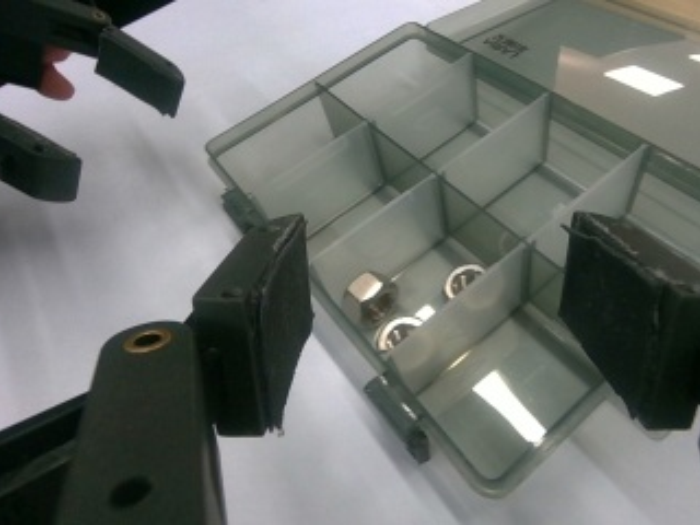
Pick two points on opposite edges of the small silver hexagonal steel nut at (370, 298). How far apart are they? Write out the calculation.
Real span ≈ 2.1 cm
Endpoints: (347, 287), (390, 309)
Span in the image = sqrt((390 - 347)^2 + (309 - 287)^2) = 48 px
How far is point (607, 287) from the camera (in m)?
0.087
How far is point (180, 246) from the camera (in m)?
0.250
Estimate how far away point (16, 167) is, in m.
0.163
